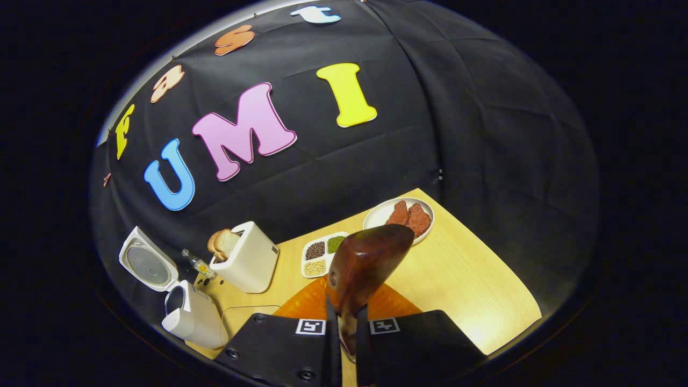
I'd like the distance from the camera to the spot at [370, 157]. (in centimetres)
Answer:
Approximately 65.5 cm
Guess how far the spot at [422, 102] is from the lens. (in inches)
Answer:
Approximately 23.2 in
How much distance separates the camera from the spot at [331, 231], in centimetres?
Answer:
Approximately 55.9 cm
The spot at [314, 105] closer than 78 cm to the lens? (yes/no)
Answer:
Yes
